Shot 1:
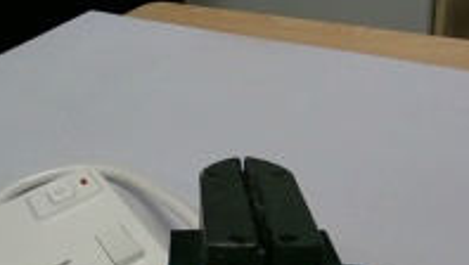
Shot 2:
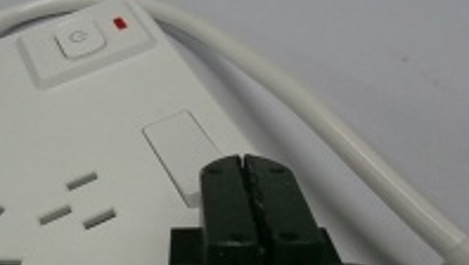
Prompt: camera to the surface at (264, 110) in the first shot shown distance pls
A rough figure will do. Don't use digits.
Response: thirty-seven centimetres

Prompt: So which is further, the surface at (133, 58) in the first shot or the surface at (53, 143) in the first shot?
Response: the surface at (133, 58) in the first shot

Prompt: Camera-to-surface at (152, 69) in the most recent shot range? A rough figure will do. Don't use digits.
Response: fifteen centimetres

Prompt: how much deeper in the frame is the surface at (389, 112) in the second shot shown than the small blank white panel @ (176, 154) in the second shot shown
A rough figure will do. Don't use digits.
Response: four centimetres

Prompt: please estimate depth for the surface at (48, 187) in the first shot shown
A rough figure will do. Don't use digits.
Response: twenty-seven centimetres

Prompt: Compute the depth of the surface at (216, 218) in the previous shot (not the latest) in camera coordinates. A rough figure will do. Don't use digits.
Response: eight centimetres

